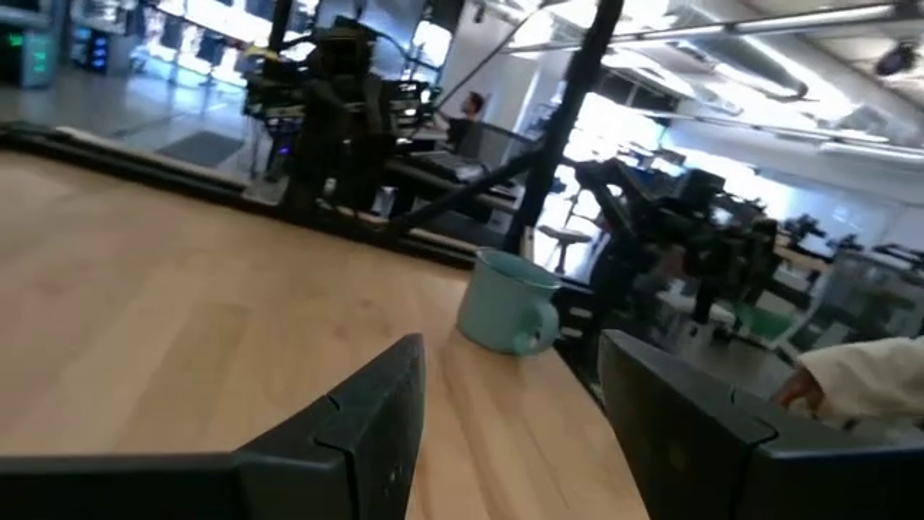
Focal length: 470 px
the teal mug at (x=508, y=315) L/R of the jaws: right
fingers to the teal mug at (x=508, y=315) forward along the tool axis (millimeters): 381
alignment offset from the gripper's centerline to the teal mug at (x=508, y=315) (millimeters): right: 37 / down: 179
